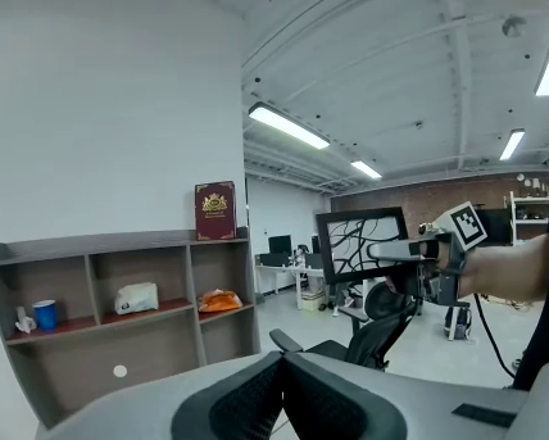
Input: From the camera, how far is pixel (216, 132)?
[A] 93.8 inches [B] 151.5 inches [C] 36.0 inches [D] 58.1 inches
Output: [C]
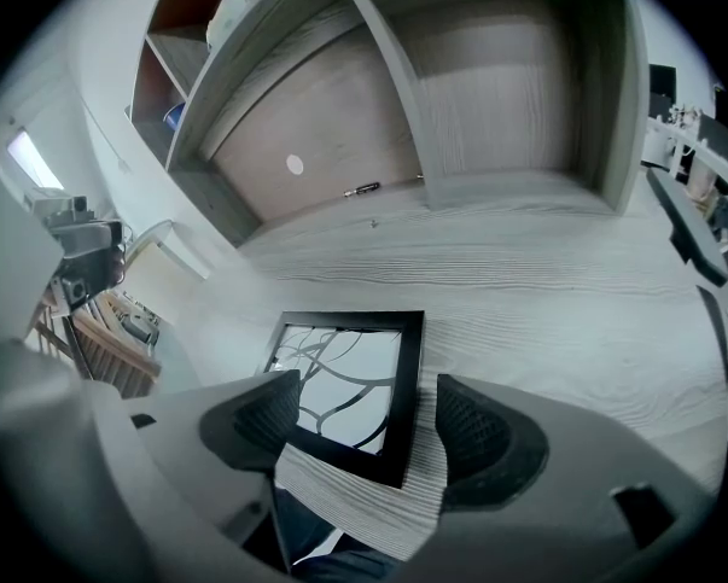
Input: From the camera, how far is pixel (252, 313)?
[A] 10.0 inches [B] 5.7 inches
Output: [A]
